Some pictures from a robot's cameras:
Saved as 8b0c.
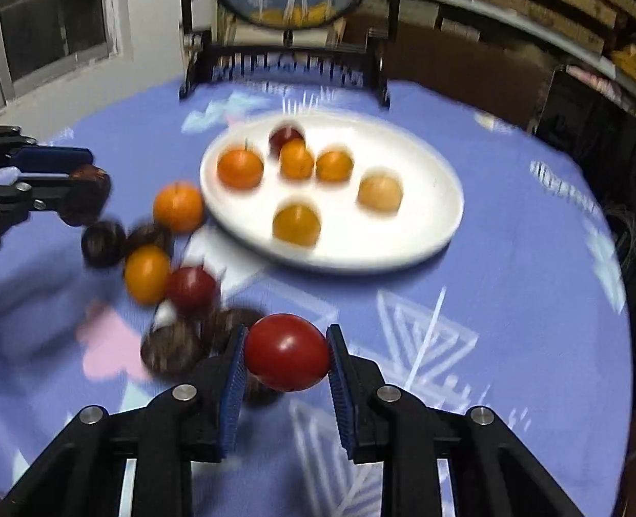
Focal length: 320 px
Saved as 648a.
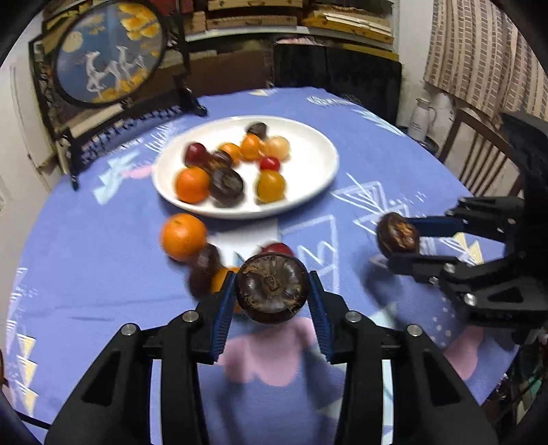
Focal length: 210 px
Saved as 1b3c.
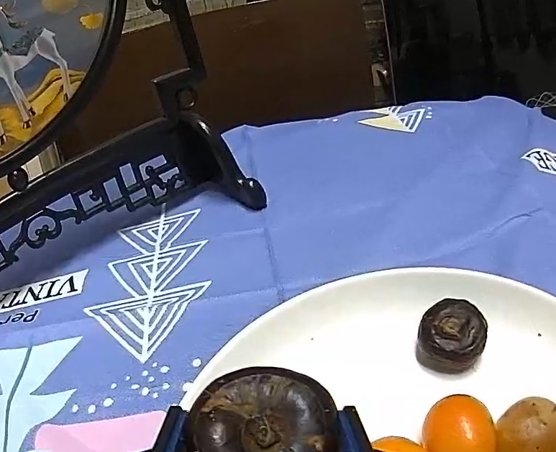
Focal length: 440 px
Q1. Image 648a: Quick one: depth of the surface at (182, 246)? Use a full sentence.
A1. Relative to the camera, the surface at (182, 246) sits at a depth of 0.177 m.

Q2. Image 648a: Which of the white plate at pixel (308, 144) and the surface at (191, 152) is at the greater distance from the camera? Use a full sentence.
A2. Of the pair the white plate at pixel (308, 144) and the surface at (191, 152), the one farther out is the white plate at pixel (308, 144).

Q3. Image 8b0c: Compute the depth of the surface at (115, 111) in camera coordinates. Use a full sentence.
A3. The distance between the lens and the surface at (115, 111) is 0.454 m.

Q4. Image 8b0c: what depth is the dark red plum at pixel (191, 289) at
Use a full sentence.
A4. Relative to the camera, the dark red plum at pixel (191, 289) sits at a depth of 0.186 m.

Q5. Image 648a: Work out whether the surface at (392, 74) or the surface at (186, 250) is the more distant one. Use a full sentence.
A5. Ranking the surface at (392, 74) and the surface at (186, 250) by depth, the farther comes out as the surface at (392, 74).

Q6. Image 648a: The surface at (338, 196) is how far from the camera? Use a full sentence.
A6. The distance from the camera to the surface at (338, 196) is 0.256 m.

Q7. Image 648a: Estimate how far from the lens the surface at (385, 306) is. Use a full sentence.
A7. The distance between the lens and the surface at (385, 306) is 0.158 m.

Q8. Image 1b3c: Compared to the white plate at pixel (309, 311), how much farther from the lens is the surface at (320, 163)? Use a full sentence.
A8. Relative to the camera, the surface at (320, 163) is deeper than the white plate at pixel (309, 311) by 0.229 m.

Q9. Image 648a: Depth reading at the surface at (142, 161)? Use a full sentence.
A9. The estimated depth of the surface at (142, 161) from the camera is 0.339 m.

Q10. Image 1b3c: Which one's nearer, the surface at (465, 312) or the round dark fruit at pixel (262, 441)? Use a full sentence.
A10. Of the surface at (465, 312) and the round dark fruit at pixel (262, 441), the camera is closer to the round dark fruit at pixel (262, 441).

